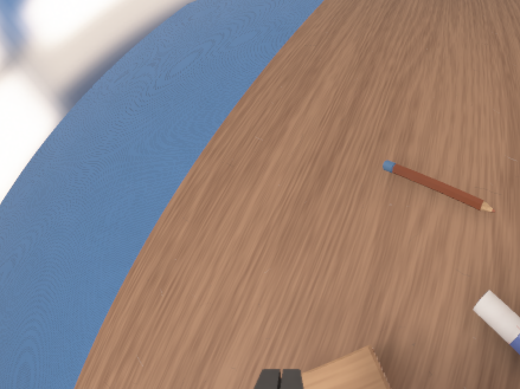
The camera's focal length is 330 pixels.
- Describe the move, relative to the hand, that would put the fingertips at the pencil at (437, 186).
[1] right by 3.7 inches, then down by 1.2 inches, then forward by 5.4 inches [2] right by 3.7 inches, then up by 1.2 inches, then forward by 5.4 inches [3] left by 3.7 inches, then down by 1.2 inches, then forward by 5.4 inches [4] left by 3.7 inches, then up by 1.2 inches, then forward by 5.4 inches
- 2
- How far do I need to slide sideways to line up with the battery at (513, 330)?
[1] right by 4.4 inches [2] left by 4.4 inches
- 1
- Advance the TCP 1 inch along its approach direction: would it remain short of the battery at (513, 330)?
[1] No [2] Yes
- 2
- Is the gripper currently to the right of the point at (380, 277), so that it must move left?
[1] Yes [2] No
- 2
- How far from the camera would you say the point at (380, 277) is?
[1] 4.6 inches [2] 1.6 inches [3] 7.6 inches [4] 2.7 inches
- 3
